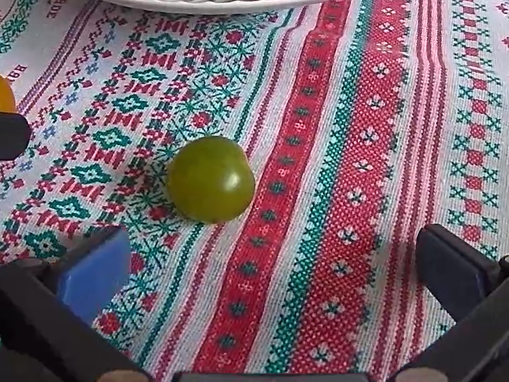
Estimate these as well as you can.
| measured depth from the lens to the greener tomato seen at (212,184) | 15.3 centimeters. |
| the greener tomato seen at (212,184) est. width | 2.7 centimeters. |
